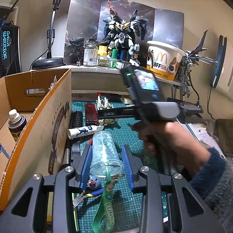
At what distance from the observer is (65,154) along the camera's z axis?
21.1cm

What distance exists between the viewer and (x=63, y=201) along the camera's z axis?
4.4 centimetres

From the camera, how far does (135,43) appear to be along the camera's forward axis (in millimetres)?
388

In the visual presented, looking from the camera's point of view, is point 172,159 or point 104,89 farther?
point 104,89

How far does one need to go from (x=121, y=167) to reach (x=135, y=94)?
118mm

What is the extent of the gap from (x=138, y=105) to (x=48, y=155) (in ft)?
0.507

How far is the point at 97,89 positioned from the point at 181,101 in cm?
44.9

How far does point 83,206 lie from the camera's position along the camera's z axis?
0.142 meters

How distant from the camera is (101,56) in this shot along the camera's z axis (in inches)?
14.18

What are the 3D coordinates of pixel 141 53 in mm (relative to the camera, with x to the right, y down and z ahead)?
(122, -291, 446)

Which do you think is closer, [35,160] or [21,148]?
[21,148]

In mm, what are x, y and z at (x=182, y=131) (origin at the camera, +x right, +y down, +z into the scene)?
(95, 20, 138)

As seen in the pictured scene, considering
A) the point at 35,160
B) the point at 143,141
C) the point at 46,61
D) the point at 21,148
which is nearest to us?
the point at 21,148

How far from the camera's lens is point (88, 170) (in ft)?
0.290

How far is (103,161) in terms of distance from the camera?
0.095 m

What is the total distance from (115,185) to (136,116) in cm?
14.0

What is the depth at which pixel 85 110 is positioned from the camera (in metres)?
0.327
